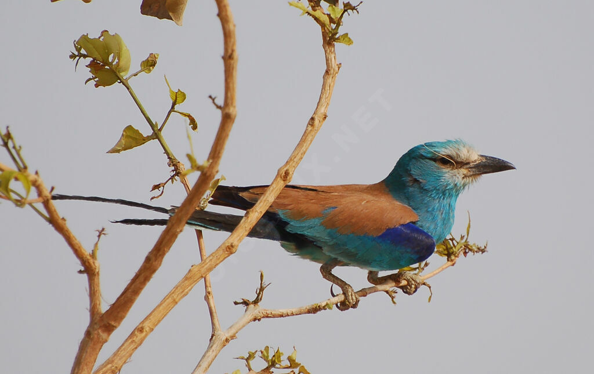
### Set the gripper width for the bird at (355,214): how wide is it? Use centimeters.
9.1 centimeters.

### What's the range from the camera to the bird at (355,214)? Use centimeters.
73.5 centimeters.

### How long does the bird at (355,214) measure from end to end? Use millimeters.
345 millimeters.

